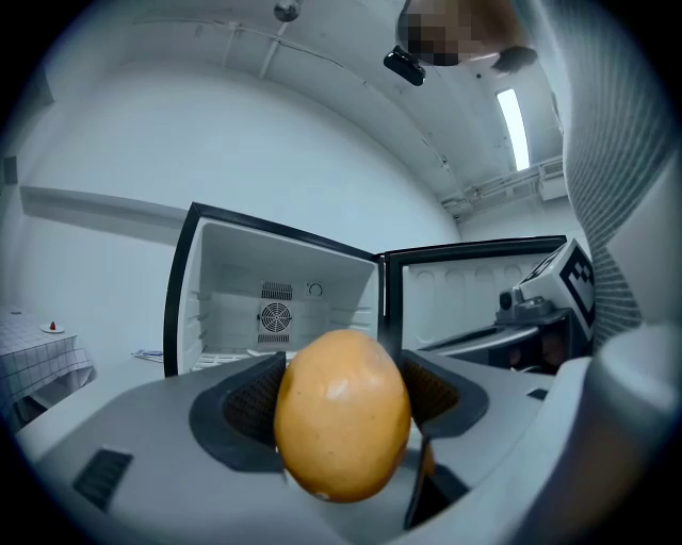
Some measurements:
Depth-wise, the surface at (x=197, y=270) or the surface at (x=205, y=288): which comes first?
The closer one is the surface at (x=197, y=270).
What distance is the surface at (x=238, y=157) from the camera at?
I'd estimate 32 inches.
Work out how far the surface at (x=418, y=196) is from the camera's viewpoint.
It's about 88 inches away.
